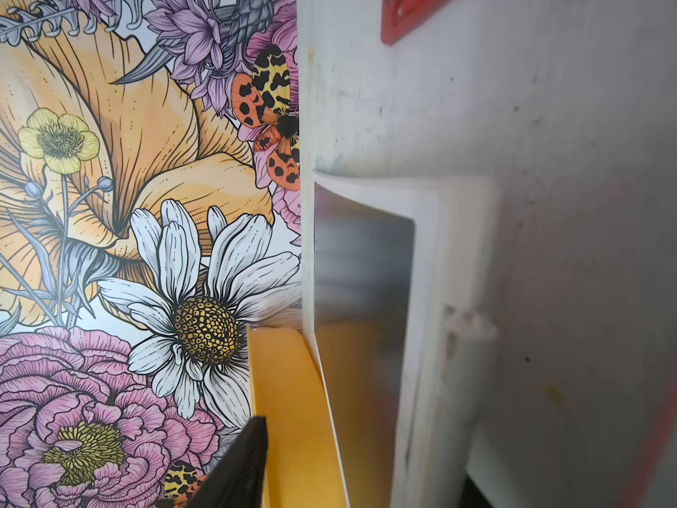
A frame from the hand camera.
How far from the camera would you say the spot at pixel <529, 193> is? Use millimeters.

About 74 millimeters.

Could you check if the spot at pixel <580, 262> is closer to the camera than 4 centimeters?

No.

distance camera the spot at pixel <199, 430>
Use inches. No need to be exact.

About 16 inches.

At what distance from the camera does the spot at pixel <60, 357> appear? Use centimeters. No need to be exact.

About 34 centimeters.

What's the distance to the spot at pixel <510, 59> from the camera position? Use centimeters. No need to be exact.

About 8 centimeters.

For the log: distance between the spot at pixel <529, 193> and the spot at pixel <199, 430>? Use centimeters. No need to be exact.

About 50 centimeters.

